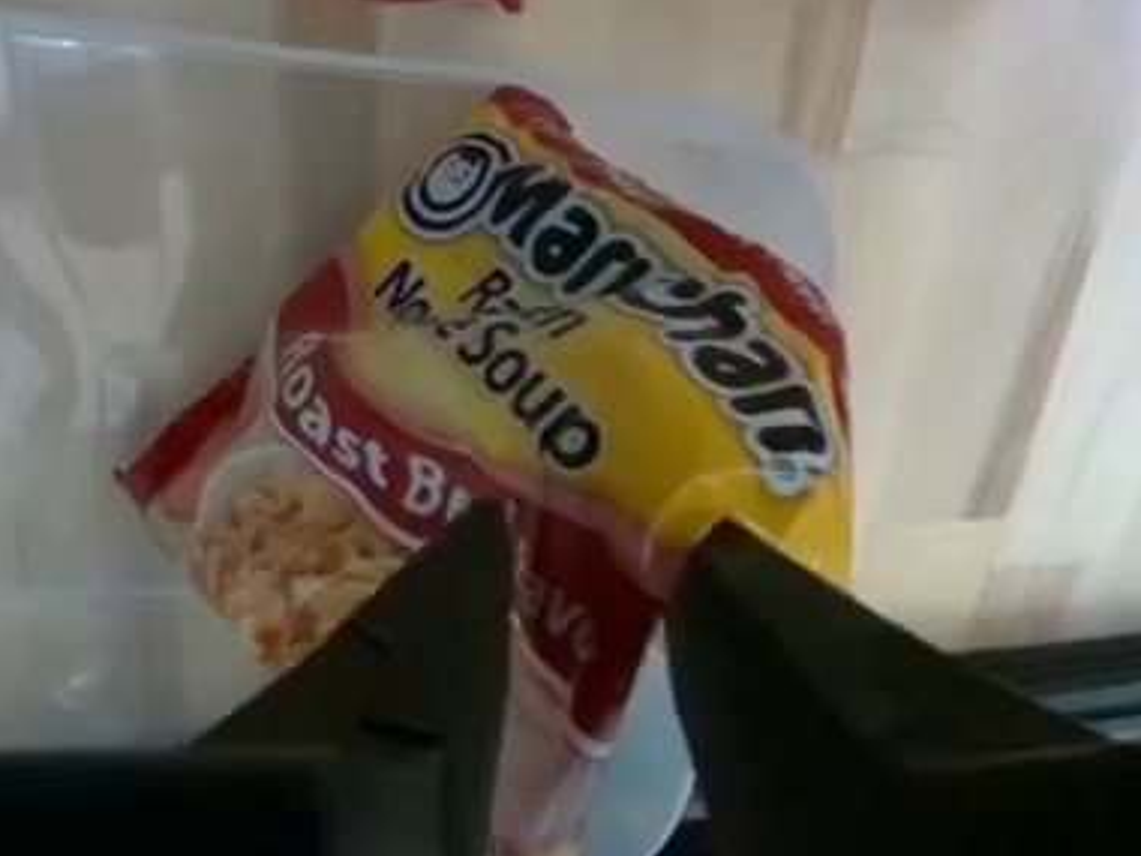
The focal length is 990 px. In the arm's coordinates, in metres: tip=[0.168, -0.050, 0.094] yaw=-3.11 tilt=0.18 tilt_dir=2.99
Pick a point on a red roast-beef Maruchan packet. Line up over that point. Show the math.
Red roast-beef Maruchan packet: pixel (550, 421)
Spot straight below the gripper: (604, 557)
Offset right in the picture ≈ -0.004 m
Offset up in the picture ≈ 0.012 m
Picture right, in the arm's axes = (cos(yaw), sin(yaw)) = (cos(-3.11), sin(-3.11)) = (-1.000, -0.032)
Picture up, in the arm's axes = (-sin(yaw), cos(yaw)) = (0.032, -1.000)
Move = offset right × picture right + offset up × picture up = -0.004 × (-1.000, -0.032) + 0.012 × (0.032, -1.000) = (0.004, -0.012) m
Goal = tip + move = (0.168, -0.050) + (0.004, -0.012) = (0.172, -0.062) m
Length of the move = √(0.004² + (-0.012)²) = 0.013 m
Lined up already (within 0.02 m)? 0.013 < 0.02, so yes
